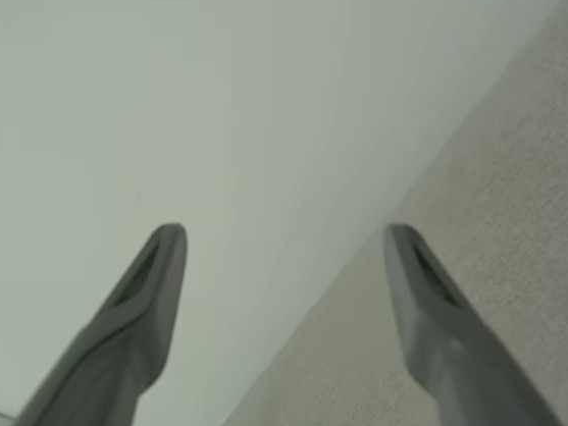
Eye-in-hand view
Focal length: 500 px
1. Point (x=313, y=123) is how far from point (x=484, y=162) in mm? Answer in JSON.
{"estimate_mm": 304}
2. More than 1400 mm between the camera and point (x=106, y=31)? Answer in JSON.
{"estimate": false}
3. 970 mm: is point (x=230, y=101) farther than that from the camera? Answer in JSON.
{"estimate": false}
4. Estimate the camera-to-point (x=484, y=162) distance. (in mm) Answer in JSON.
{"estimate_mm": 355}
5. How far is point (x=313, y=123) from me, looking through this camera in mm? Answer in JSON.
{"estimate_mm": 630}
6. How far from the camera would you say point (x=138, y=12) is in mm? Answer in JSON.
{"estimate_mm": 577}
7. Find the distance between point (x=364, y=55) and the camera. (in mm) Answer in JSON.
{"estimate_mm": 580}
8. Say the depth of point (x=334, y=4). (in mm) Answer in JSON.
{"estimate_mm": 554}
